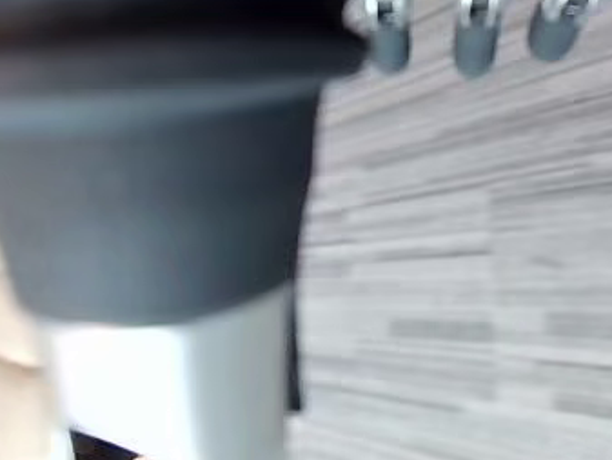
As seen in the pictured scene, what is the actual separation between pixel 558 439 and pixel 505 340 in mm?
131

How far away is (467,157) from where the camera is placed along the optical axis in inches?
29.63

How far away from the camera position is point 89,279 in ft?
0.22

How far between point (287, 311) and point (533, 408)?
2.267 ft

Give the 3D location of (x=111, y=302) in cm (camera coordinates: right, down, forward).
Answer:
(-2.3, 0.9, 7.0)

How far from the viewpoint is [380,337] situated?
90.0 cm

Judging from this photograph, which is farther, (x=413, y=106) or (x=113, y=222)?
(x=413, y=106)

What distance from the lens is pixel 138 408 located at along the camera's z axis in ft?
0.28

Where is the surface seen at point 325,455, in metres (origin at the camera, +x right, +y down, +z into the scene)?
(0.039, 0.401, 1.009)

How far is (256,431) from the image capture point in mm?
96

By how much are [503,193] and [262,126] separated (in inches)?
27.51

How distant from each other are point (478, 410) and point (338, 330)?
1.013 ft

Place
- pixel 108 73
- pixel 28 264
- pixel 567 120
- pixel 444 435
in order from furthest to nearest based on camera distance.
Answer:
pixel 444 435 > pixel 567 120 > pixel 28 264 > pixel 108 73

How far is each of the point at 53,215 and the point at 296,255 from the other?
0.04 m

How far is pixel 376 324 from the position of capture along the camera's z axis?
0.91 meters

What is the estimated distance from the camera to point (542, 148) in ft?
2.16

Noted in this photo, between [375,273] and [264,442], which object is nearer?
[264,442]

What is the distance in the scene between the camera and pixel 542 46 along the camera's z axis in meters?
0.17

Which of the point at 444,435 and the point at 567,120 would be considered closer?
the point at 567,120

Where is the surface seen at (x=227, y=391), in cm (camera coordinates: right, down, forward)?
(-1.1, 2.4, 8.6)

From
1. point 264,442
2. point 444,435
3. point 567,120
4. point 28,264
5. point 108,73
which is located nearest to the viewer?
point 108,73

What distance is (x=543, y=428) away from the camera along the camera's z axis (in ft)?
2.19

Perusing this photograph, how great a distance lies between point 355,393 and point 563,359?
0.40 m
